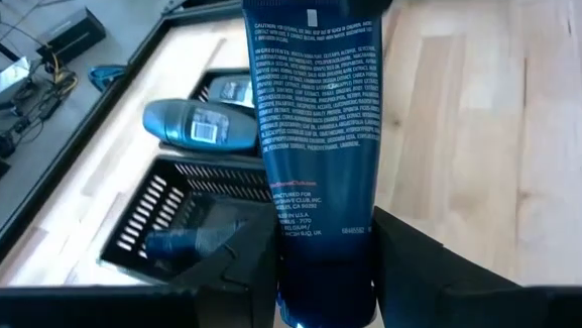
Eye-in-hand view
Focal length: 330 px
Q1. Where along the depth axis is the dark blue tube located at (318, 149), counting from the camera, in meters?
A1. 0.089

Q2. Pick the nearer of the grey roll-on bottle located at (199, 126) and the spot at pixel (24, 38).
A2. grey roll-on bottle located at (199, 126)

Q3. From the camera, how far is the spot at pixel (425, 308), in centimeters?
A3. 6.5

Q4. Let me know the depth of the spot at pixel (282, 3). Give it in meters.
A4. 0.089

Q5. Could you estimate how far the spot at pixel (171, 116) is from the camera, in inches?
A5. 11.5

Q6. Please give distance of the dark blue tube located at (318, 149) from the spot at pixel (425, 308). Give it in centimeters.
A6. 4.5

